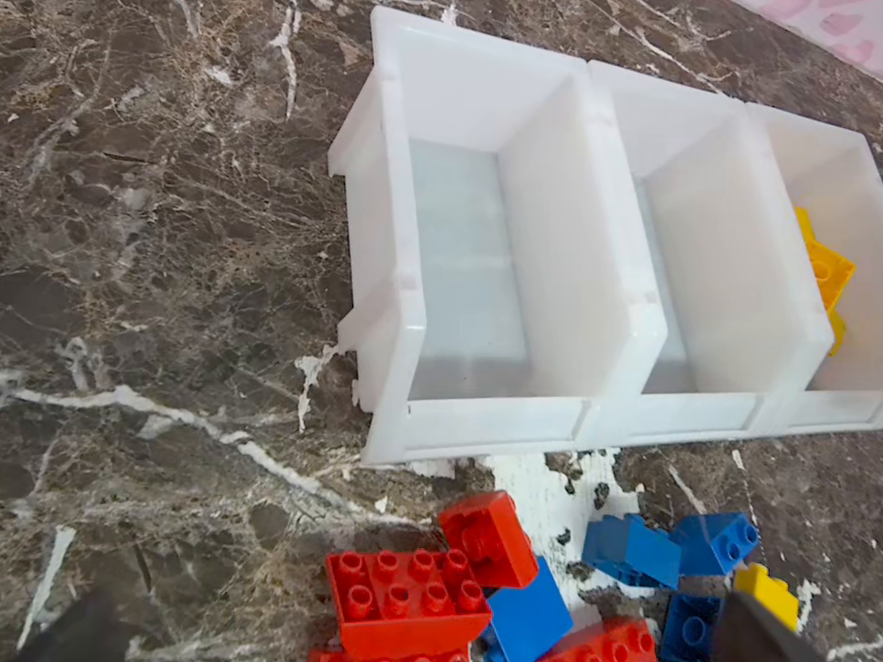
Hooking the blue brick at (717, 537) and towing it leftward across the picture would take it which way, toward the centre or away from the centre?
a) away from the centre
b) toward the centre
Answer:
b
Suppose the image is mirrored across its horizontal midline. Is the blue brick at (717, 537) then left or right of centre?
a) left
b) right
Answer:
b
